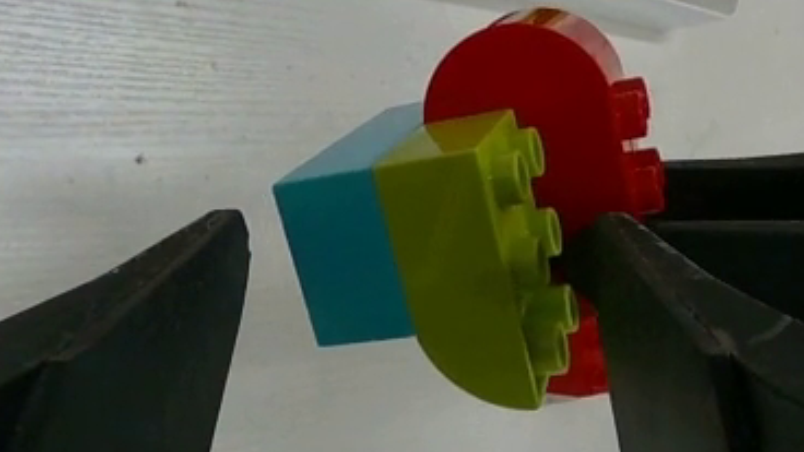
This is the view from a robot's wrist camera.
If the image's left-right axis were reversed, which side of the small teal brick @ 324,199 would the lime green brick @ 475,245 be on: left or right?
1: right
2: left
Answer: 2
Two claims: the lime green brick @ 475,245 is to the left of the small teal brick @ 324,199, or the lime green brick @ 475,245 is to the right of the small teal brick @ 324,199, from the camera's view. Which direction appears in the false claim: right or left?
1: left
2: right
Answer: 1
